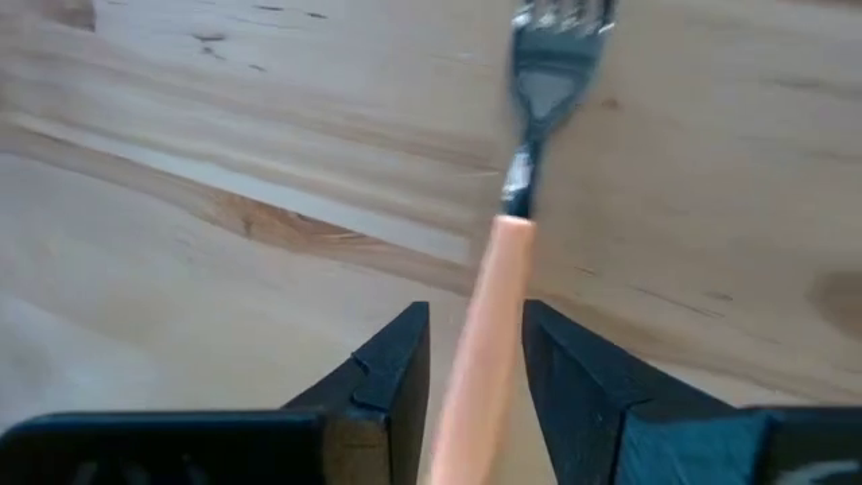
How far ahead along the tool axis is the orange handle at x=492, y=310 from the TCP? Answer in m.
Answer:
0.024
